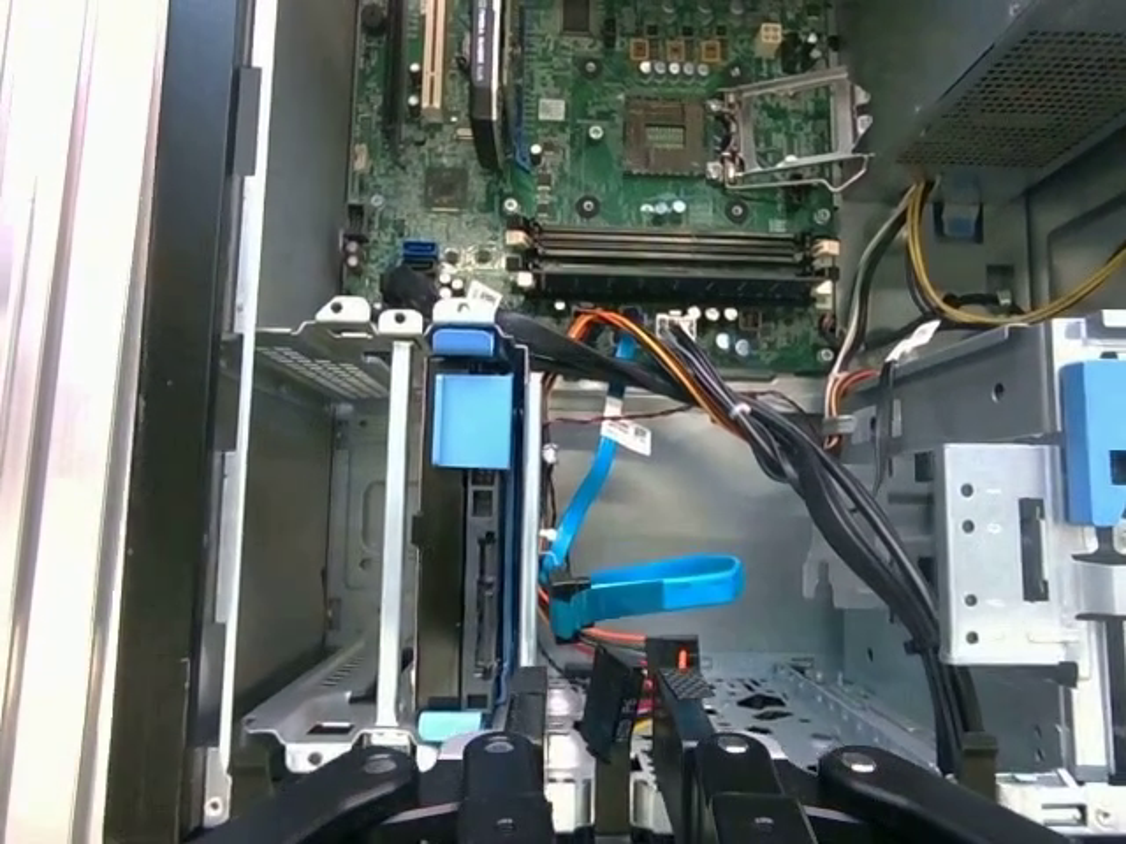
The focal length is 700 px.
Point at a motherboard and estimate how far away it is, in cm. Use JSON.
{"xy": [553, 150], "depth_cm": 35.6}
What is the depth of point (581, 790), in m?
0.178
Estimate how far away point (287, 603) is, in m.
0.277
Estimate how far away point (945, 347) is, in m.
0.245
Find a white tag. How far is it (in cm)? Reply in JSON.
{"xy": [630, 435], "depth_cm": 29.6}
